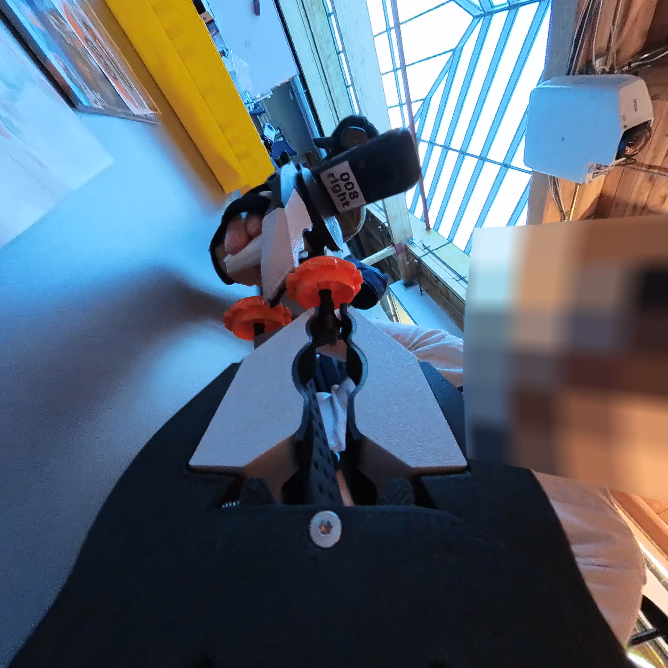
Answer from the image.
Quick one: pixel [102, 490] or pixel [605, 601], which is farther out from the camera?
pixel [605, 601]
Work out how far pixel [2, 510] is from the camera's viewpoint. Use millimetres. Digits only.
77
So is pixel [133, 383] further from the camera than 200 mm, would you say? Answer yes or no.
No.
